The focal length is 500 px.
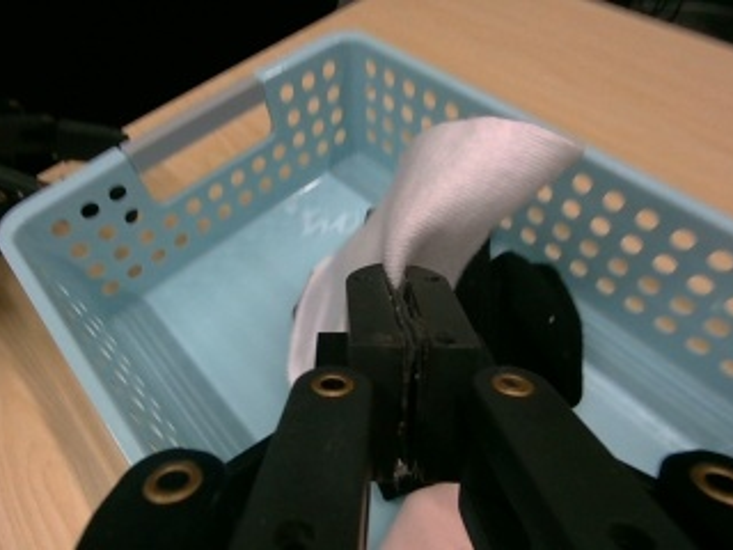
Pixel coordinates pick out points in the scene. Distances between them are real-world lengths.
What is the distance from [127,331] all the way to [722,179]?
0.360 metres

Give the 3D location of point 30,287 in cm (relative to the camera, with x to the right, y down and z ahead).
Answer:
(-12.9, 0.5, 18.5)

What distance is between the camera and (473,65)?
0.393 meters

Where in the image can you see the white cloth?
(459, 195)

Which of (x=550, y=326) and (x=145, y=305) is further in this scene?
(x=145, y=305)

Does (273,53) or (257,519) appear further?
(273,53)

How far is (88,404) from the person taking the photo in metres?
0.244

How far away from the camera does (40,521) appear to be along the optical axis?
21.4 cm

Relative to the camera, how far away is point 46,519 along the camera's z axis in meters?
0.214

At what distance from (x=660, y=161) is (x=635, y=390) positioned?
0.544 ft

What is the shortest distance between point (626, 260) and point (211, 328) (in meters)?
0.205

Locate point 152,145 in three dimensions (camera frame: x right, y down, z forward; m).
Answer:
(-0.103, -0.062, 0.234)

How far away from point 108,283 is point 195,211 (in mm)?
59

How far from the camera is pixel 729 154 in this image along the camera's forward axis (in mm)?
322

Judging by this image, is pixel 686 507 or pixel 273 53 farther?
pixel 273 53

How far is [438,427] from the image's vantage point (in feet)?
0.255

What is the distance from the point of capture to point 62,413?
0.794 ft

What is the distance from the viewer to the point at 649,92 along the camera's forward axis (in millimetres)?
362
